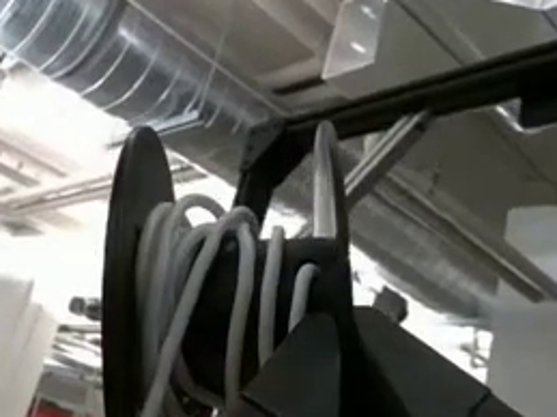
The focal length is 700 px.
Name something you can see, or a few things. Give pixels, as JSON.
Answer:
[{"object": "cord", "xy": [203, 306]}]

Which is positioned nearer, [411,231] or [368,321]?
[368,321]

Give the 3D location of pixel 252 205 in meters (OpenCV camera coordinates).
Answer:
(-0.030, -0.003, 0.788)

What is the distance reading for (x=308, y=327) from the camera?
0.093 metres

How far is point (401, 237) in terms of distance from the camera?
12.404ft

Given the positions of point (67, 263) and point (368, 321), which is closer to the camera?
point (368, 321)

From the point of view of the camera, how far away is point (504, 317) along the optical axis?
385.9cm

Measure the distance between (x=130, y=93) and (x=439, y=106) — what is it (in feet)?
7.730

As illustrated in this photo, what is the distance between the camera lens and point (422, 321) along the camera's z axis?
4.442 meters

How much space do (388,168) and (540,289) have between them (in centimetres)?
322.3

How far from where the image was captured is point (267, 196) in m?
0.801

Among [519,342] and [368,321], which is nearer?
[368,321]

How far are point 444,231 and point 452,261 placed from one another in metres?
0.681

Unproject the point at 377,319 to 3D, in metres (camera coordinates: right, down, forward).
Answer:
(0.014, 0.015, 0.097)

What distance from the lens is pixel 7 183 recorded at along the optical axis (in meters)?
4.960

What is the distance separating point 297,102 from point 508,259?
52.24 inches

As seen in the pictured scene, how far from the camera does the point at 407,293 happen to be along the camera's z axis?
4153 millimetres

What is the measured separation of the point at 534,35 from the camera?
1.813 metres
